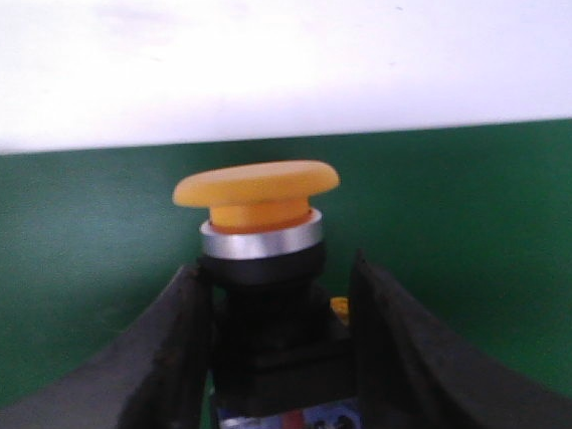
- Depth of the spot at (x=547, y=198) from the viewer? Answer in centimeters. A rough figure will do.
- 20 cm
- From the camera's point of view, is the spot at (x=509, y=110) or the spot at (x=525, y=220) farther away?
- The spot at (x=509, y=110)
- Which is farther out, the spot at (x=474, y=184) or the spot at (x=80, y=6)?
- The spot at (x=80, y=6)
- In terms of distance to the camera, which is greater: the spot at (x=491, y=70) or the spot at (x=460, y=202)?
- The spot at (x=491, y=70)
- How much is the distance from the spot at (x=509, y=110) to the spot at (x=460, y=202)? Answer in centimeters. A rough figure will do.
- 9 cm
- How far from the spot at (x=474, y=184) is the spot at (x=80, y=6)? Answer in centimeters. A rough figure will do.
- 20 cm
